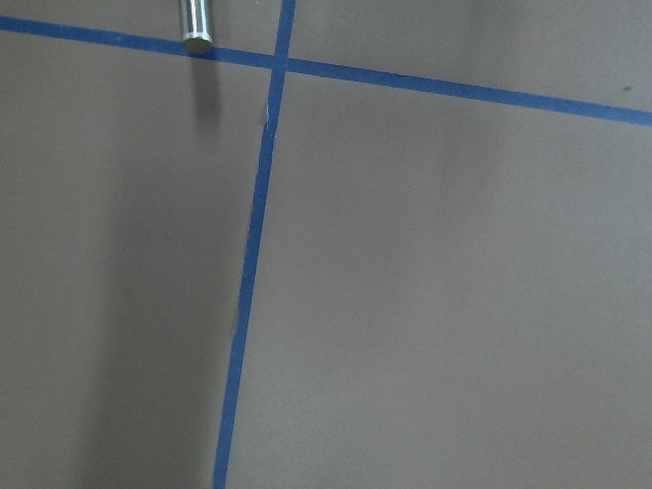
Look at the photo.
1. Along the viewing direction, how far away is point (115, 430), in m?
0.343 meters
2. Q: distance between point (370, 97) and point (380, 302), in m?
0.152 meters
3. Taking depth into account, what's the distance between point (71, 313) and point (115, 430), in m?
0.091 meters
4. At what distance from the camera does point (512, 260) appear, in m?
0.351 meters
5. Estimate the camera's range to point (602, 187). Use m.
0.354 meters
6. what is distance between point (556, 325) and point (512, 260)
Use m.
0.059 meters
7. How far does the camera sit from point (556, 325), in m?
0.353 meters
